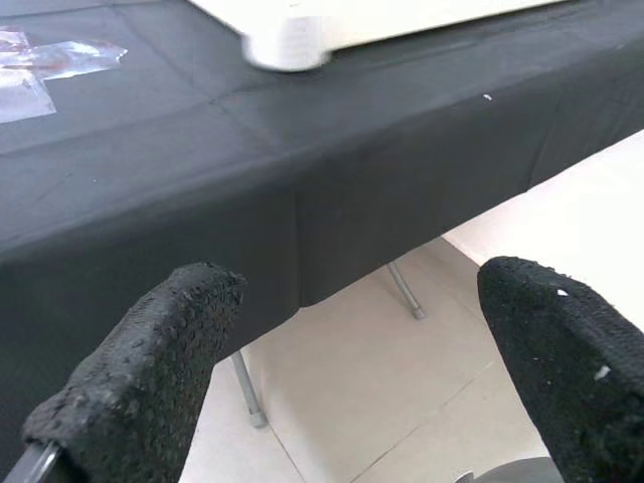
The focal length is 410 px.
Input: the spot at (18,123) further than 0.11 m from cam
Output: Yes.
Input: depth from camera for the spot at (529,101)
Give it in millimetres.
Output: 314 mm.
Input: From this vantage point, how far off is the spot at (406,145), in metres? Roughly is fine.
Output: 0.26 m.
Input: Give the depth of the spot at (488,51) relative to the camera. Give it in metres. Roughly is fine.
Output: 0.34 m.
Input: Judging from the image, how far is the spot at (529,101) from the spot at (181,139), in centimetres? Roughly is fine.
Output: 26 cm.
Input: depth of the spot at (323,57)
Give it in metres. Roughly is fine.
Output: 0.29 m.
